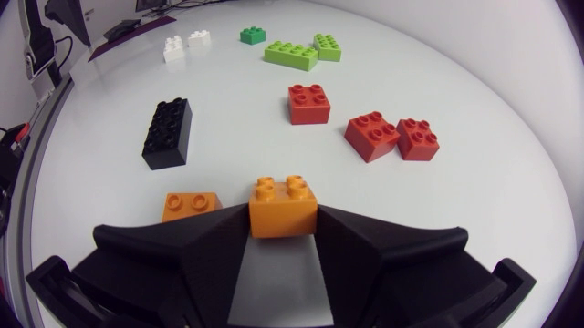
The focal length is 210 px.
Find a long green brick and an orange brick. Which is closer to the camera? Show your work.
Long green brick: at (327, 46), depth ≈ 25.5 cm
Orange brick: at (283, 200), depth ≈ 9.4 cm
Compare the depths: 9.4 < 25.5
Closer to the camera: orange brick
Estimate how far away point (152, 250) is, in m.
0.037
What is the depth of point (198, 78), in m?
0.231
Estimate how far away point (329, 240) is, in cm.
7.5
